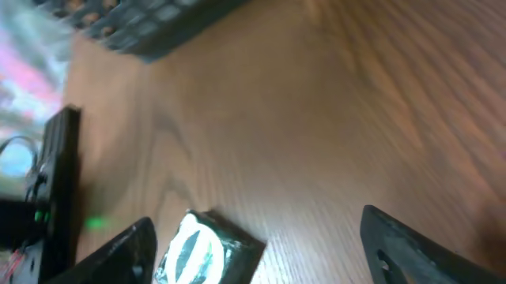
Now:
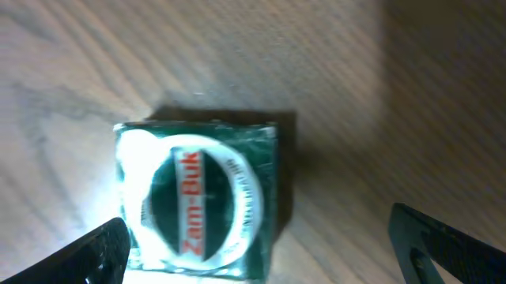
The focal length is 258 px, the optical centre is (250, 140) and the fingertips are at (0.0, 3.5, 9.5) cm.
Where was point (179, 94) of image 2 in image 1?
[222, 207]
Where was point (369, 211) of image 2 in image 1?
out of view
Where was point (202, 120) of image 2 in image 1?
[222, 224]
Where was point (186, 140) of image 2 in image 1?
[206, 229]
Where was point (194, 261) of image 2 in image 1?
out of view
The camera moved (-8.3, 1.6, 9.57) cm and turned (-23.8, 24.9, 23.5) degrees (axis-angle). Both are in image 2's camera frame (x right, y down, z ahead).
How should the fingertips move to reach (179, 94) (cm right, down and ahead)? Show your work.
Match in image 1: (222, 207)
Lens distortion: small
Corrected for the turn = (222, 207) rotated by (23.8, -24.9, -23.5) degrees = (111, 132)
Shift in x = 111 - 179 = -68 px
Pixels from centre = 111 - 250 = -139 px
Depth = (focal length · move right - pixels from centre · move ahead) / shift = (258 · (-8.3) - (-139) · 9.57) / (-68) = (-2141.4 - (-1330.23)) / (-68) = -811.17 / (-68) = 11.9 cm
Right of the camera = (x - centre x) · depth / focal length = (179 - 250) · 11.9 / 258 = -3.3 cm
Down from the camera = (y - centre y) · depth / focal length = (94 - 140) · 11.9 / 258 = -2.1 cm
Offset = (right, down, depth) - fingertips = (-3.3, -2.1, 11.9) - (0.0, 3.5, 9.5) = (-3.3, -5.6, 2.4) cm
Between the fingers? no
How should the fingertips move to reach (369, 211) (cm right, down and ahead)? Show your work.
Match in image 1: out of view, so can't triangulate
Estimated depth ≈ 11.7 cm
Right of the camera = (x - centre x) · depth / focal length = (369 - 250) · 11.7 / 258 = 5.4 cm
Down from the camera = (y - centre y) · depth / focal length = (211 - 140) · 11.7 / 258 = 3.2 cm
Offset = (right, down, depth) - fingertips = (5.4, 3.2, 11.7) - (0.0, 3.5, 9.5) = (5.4, -0.3, 2.2) cm
Between the fingers? no
